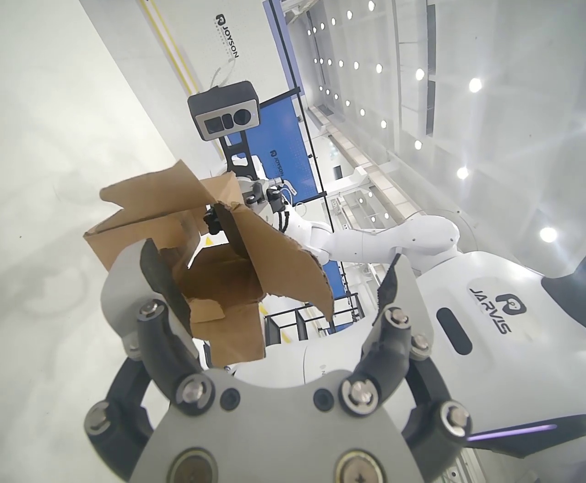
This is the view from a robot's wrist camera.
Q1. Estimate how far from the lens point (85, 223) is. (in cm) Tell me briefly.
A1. Along the camera's viewing axis, point (85, 223) is 28.8 cm out.

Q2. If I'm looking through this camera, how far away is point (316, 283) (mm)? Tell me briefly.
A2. The depth of point (316, 283) is 119 mm.

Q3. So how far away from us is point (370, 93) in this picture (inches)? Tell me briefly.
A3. The range from the camera to point (370, 93) is 206.5 in.

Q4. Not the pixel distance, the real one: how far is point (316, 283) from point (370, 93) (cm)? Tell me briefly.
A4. The 3D distance between point (316, 283) and point (370, 93) comes to 675.7 cm.

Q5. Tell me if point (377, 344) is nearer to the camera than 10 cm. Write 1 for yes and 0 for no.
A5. 1

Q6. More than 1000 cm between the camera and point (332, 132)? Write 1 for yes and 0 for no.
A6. 0

